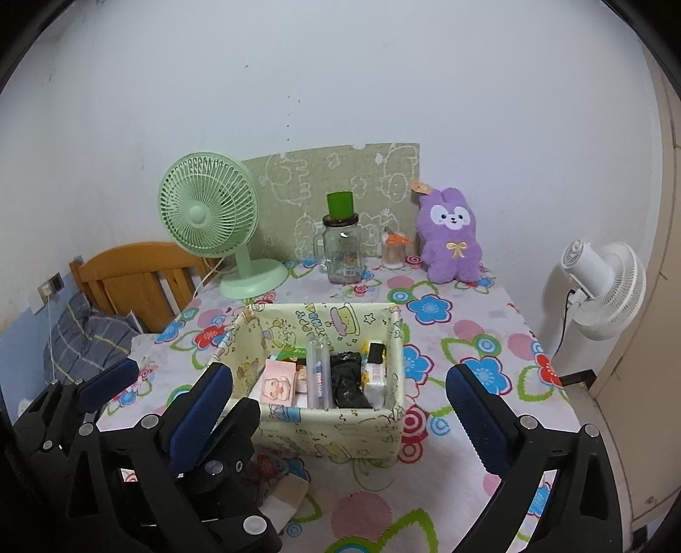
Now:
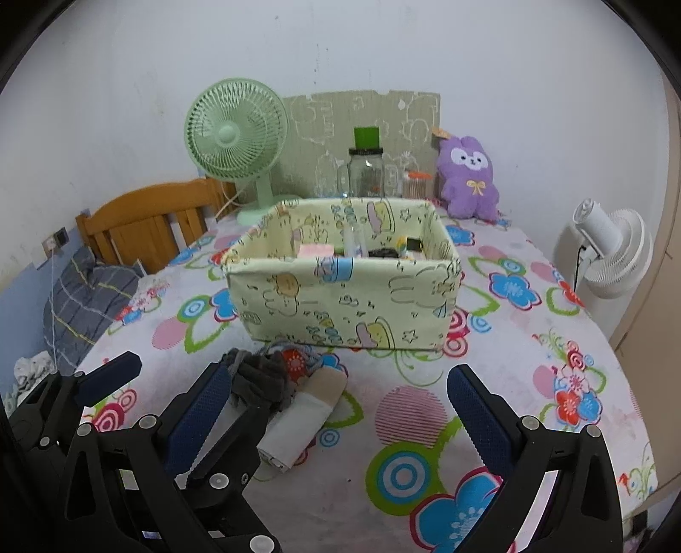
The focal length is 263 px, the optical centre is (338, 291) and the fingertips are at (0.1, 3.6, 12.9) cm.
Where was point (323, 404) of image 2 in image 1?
[288, 506]
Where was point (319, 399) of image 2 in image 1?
[285, 502]
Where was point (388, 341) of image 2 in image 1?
[345, 454]
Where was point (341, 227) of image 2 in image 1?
[308, 330]
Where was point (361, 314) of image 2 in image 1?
[316, 439]
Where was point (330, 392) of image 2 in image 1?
[294, 497]
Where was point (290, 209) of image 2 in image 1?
[258, 313]
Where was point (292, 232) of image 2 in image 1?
[262, 333]
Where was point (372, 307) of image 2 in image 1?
[325, 436]
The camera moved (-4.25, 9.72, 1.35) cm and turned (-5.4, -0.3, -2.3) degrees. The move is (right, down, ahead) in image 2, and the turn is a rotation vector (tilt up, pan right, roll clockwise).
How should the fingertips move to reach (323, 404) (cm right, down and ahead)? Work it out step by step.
In image 1: (288, 506)
Lens distortion: too large to triangulate
Depth by eye ≈ 18.7 cm
Right of the camera ≈ -1.1 cm
Down from the camera ≈ 8.6 cm
Offset = (right, down, depth) − fingertips = (-1.1, 8.6, 18.7) − (0.1, 3.6, 12.9) = (-1.2, 5.0, 5.8) cm
Between the fingers? no
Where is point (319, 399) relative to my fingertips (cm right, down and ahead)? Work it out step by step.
In image 1: (285, 502)
Lens distortion: too large to triangulate
Depth by eye ≈ 19.1 cm
Right of the camera ≈ -1.5 cm
Down from the camera ≈ 8.3 cm
Offset = (right, down, depth) − fingertips = (-1.5, 8.3, 19.1) − (0.1, 3.6, 12.9) = (-1.6, 4.7, 6.2) cm
Between the fingers? no
